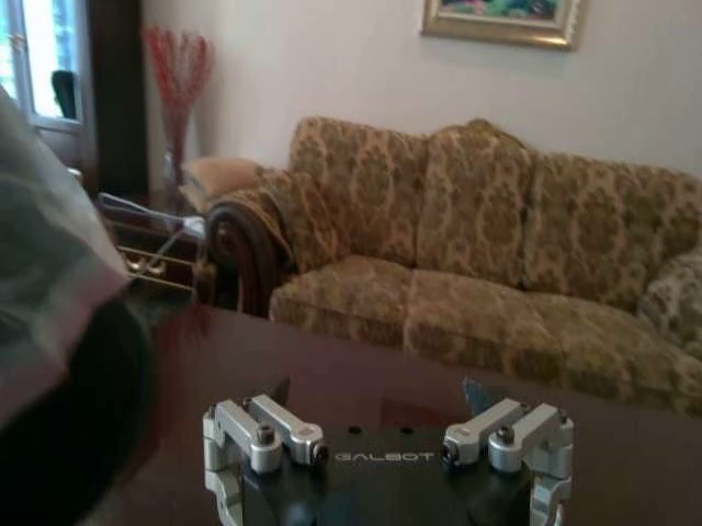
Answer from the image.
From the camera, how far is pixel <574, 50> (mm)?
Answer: Pixel <574, 50> sits about 1898 millimeters away.
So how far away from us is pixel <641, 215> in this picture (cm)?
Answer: 165.7 centimeters.
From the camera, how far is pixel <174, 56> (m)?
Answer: Pixel <174, 56> sits about 2.183 meters away.
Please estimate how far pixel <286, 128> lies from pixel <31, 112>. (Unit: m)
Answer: Estimated: 1.497 meters.
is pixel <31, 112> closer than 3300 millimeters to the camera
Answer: Yes
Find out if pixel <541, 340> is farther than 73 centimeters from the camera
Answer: Yes
